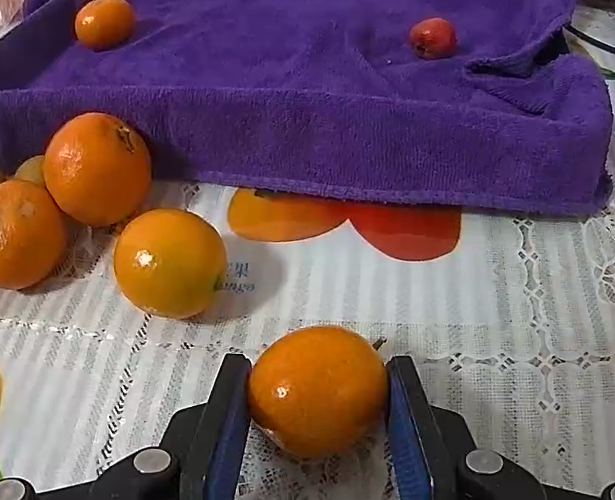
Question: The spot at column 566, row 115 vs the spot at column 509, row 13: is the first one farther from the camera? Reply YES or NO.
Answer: NO

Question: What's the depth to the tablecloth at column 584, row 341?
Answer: Approx. 5.0 inches

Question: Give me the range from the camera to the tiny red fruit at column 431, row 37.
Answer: Approx. 8.4 inches

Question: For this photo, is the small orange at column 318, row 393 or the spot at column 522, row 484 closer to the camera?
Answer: The spot at column 522, row 484

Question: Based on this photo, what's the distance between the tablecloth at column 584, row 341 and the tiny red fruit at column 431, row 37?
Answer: Approx. 6.2 inches

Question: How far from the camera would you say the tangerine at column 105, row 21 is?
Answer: Approx. 10.4 inches

